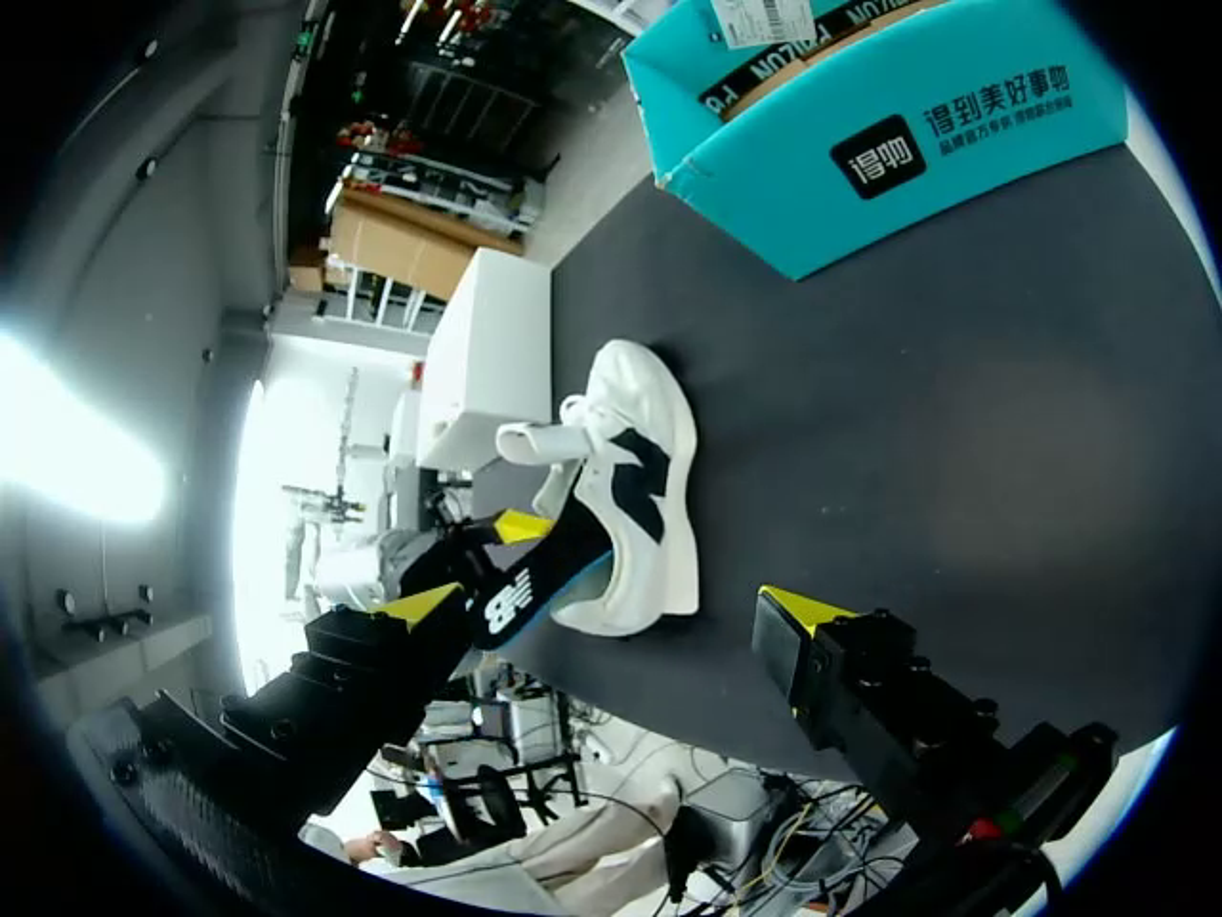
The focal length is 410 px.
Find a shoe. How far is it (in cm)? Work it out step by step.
Position in the image: (621, 447)
Endpoints: (584, 396), (656, 618)
Span in pixels = √((656 − 584)² + (618 − 396)²) = 233 px
Actual span ≈ 20.9 cm
Depth = focal length × actual span / span in pixels = 410 × 20.9 / 233 = 36.8 cm
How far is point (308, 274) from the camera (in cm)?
341.3
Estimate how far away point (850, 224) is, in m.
0.220
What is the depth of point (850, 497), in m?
0.246
